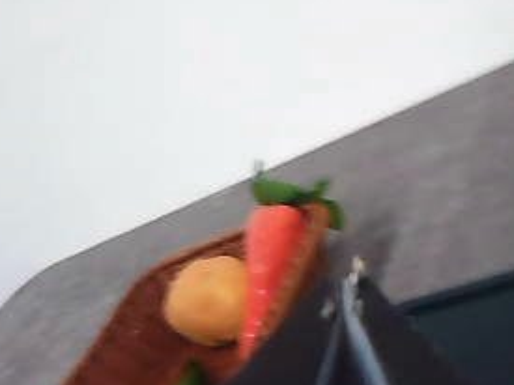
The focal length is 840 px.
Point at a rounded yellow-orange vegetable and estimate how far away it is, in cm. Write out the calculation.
Location: (206, 296)
Edge pixels: (204, 258), (204, 344)
Size in the image = 344 - 258 = 86 px
True size ≈ 6.1 cm
Depth = focal length * true size / size in the image = 840 * 6.1 / 86 = 59.6 cm
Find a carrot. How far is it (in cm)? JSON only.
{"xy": [277, 221], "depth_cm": 58.3}
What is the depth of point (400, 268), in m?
0.592
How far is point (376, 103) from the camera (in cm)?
83.6
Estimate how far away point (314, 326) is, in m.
0.110
